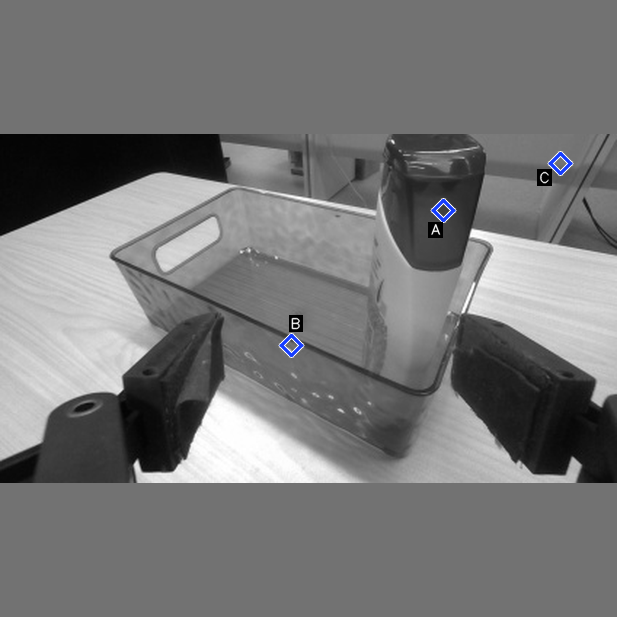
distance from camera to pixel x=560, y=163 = 127.9 centimetres
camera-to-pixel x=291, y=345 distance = 17.6 centimetres
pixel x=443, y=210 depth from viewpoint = 10.9 centimetres
